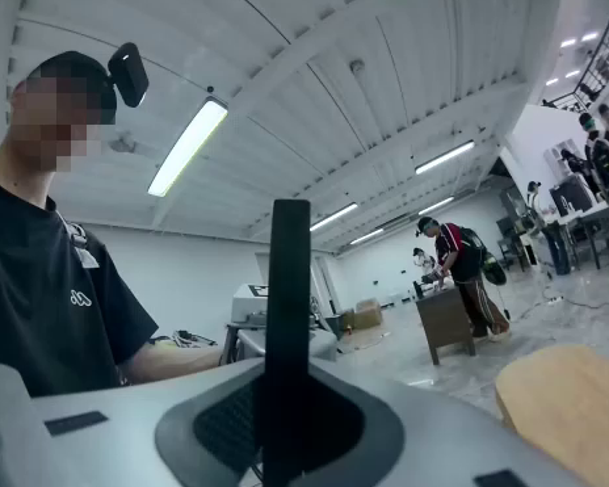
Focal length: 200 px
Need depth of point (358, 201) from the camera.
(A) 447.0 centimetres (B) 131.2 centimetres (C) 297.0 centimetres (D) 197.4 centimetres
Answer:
A
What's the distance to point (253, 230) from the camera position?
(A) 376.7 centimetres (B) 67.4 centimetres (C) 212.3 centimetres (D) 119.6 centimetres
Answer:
A
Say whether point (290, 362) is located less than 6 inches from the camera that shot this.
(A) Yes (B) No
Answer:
A
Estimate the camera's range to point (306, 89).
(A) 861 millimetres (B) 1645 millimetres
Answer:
B
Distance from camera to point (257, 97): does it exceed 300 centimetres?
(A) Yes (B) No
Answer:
B
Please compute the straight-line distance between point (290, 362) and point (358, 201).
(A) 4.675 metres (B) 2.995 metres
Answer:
A
